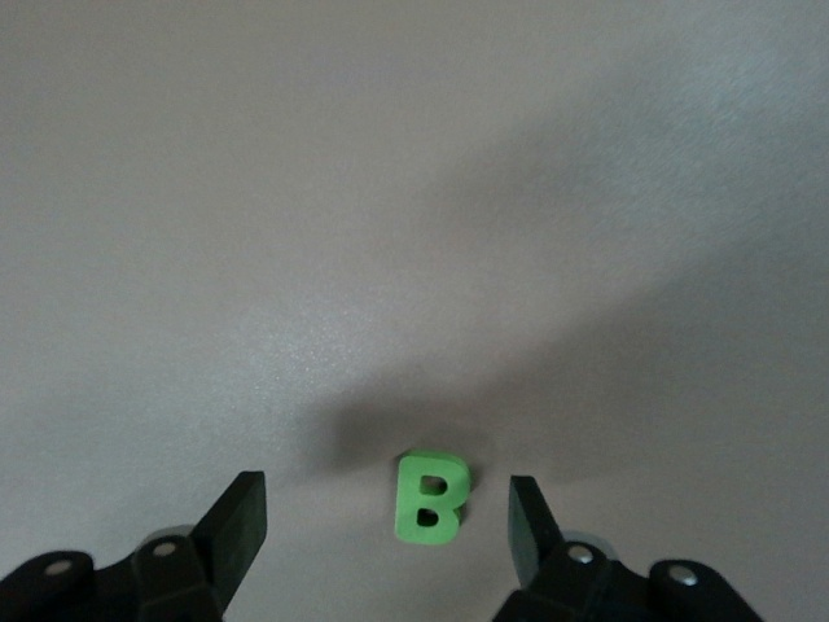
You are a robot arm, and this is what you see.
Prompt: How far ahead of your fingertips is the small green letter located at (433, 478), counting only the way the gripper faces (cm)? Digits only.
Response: 1.8

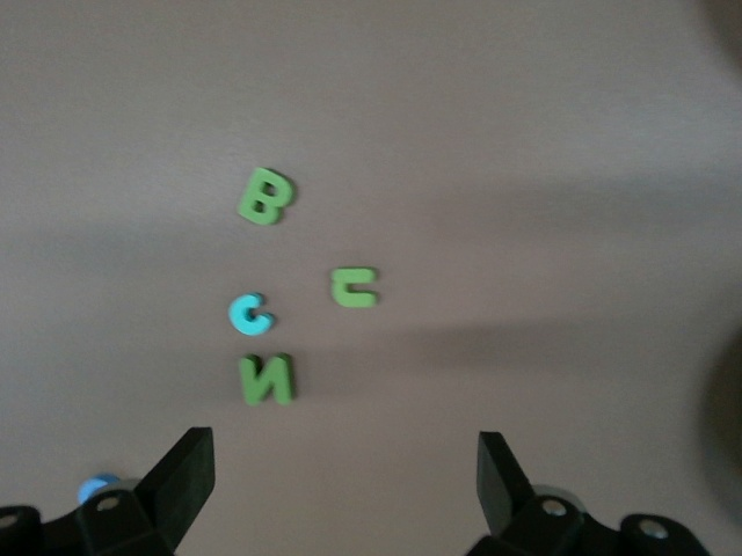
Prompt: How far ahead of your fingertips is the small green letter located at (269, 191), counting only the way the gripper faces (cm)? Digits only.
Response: 11.5

